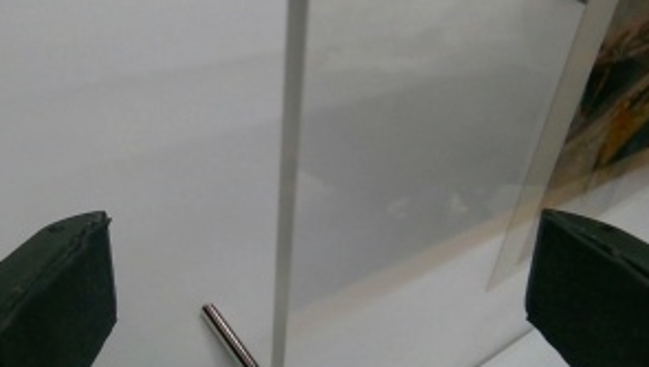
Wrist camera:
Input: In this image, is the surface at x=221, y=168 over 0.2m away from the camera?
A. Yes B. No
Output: A
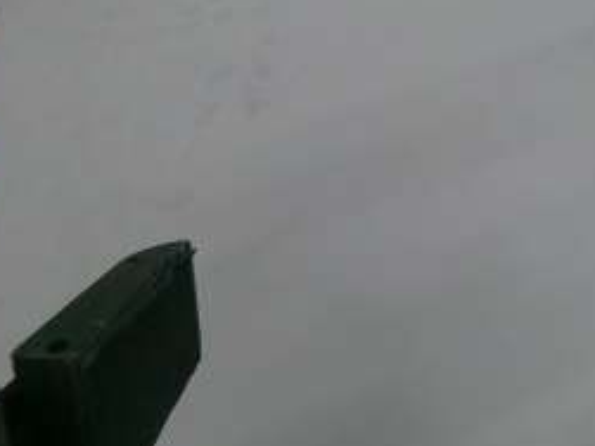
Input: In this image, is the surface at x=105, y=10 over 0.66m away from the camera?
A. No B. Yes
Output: A
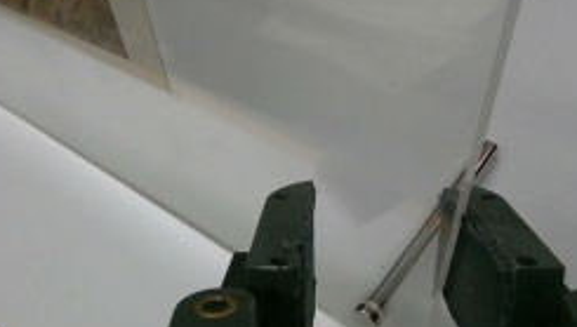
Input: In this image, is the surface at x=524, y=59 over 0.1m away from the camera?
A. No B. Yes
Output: B
